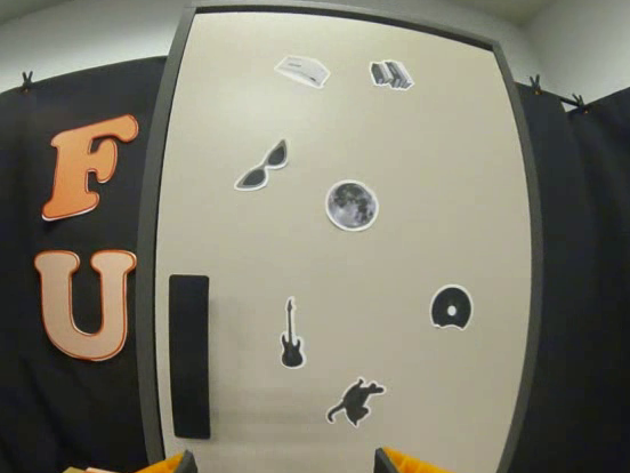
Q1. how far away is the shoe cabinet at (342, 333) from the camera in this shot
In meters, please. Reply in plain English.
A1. It's roughly 0.296 m from the lens.

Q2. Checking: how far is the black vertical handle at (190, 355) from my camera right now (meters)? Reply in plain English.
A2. About 0.252 m from the camera.

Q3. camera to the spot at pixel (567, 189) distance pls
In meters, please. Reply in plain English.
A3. Roughly 0.942 m from the viewpoint.

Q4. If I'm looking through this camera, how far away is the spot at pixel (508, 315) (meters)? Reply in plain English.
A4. The camera is 0.317 m from the spot at pixel (508, 315).

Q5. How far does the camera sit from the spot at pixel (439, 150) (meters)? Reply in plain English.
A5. Estimated at 0.334 m.

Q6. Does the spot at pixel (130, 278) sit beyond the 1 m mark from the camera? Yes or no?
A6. No

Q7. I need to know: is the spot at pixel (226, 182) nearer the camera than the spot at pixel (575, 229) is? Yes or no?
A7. Yes

